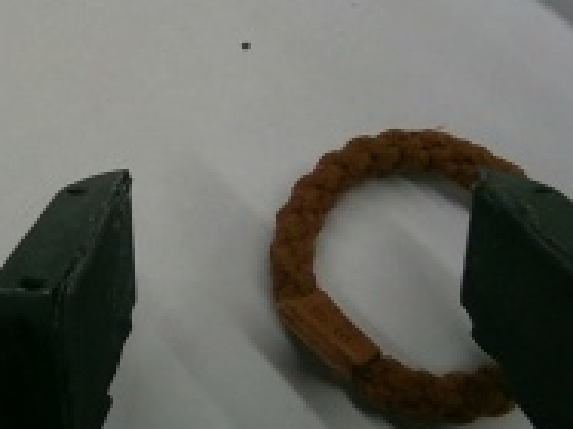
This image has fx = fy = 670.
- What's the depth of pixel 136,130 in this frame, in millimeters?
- 131 millimeters
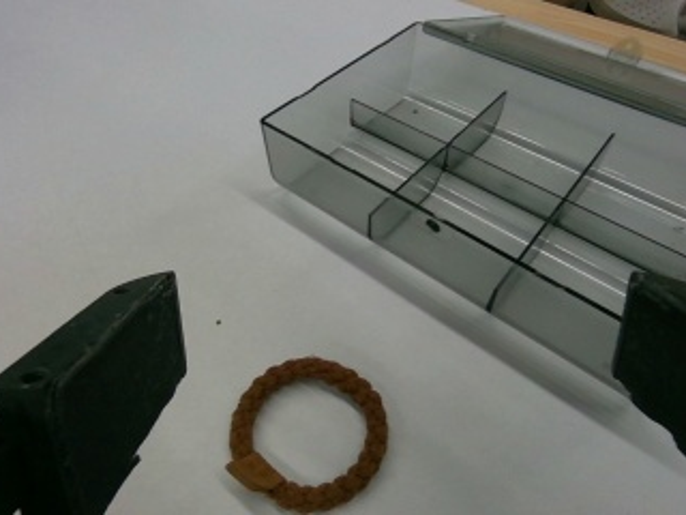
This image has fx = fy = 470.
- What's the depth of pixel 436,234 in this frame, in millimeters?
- 170 millimeters
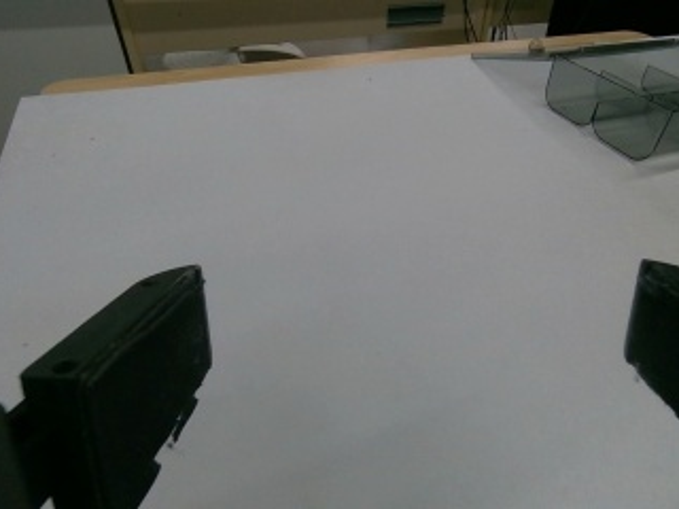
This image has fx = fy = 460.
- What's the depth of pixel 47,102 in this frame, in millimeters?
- 389 millimeters
